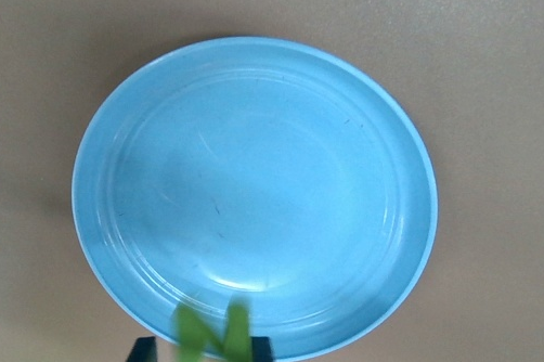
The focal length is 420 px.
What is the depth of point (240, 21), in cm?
20.7
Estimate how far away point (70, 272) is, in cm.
28.8
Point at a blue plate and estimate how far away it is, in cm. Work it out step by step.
Location: (250, 170)
Endpoints: (76, 161), (435, 230)
Size in the image = √((435 - 76)² + (230 - 161)²) = 366 px
True size ≈ 19.1 cm
Distance from the camera = focal length · true size / size in the image = 420 · 19.1 / 366 = 21.9 cm
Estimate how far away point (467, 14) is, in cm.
19.3
